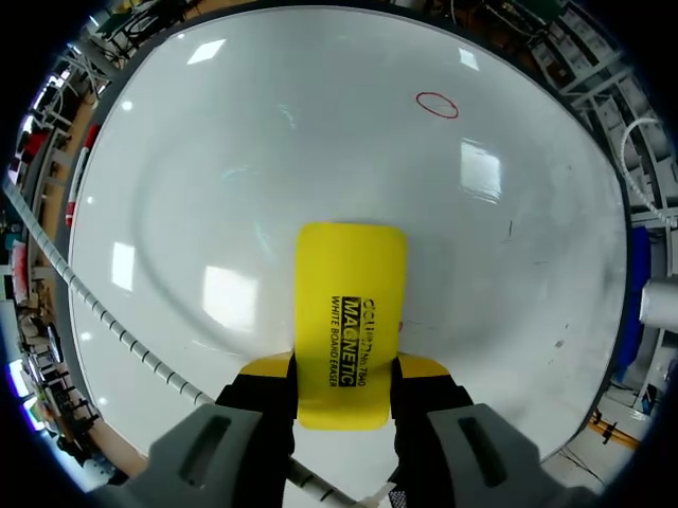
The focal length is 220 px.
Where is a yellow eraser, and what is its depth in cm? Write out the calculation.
Position in the image: (350, 290)
Endpoints: (296, 325), (398, 328)
Apparent size = sqrt((398 - 296)^2 + (328 - 325)^2) = 102 px
Physical size: about 4.6 cm
Distance from the camera = focal length * physical size / apparent size = 220 * 4.6 / 102 = 9.9 cm
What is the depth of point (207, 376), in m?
0.116
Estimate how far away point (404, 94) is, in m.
0.127
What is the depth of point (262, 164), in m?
0.121
